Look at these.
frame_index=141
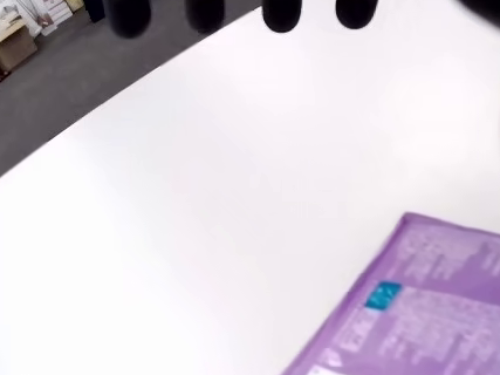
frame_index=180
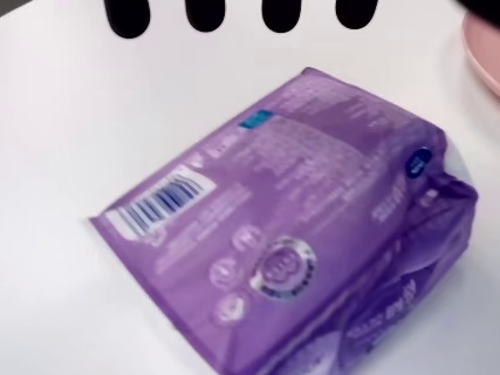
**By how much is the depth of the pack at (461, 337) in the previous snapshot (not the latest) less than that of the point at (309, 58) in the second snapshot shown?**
8.2 in

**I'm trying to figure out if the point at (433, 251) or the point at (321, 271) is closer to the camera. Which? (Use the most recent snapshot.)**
The point at (321, 271)

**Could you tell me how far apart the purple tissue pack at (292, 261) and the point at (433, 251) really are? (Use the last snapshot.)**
About 2.3 in

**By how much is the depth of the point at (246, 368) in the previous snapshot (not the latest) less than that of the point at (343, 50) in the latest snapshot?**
3.8 in

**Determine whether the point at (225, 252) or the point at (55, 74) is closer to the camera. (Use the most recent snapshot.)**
The point at (225, 252)

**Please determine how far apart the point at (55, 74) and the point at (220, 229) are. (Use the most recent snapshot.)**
About 12.9 in

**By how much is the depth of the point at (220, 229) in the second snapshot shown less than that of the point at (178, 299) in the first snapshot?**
5.8 in

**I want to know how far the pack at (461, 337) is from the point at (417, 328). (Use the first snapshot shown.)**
About 0.6 in

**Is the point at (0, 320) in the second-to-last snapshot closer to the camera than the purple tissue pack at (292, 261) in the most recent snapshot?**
No

